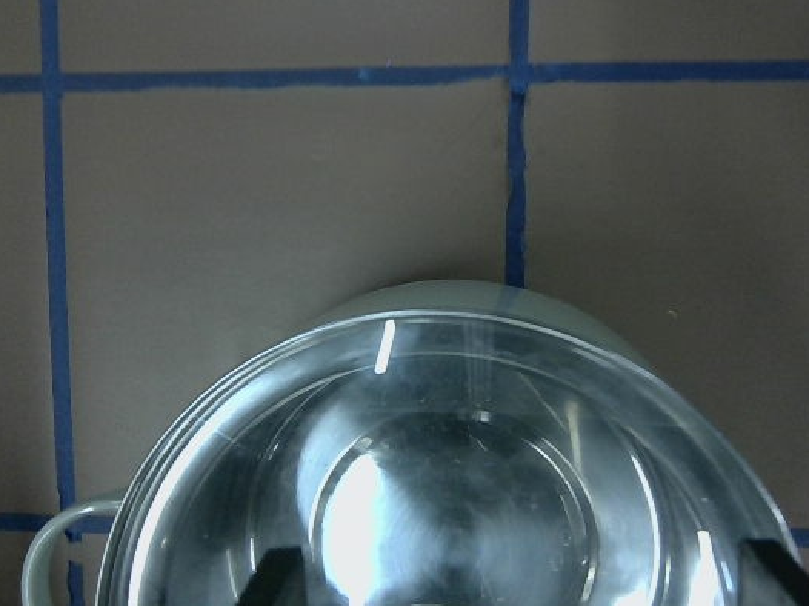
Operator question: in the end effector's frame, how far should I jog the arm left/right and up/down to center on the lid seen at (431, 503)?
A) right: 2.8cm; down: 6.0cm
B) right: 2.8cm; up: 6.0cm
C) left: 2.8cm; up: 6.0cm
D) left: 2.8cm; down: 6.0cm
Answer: D
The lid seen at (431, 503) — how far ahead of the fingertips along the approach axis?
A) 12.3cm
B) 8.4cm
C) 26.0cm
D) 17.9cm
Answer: D
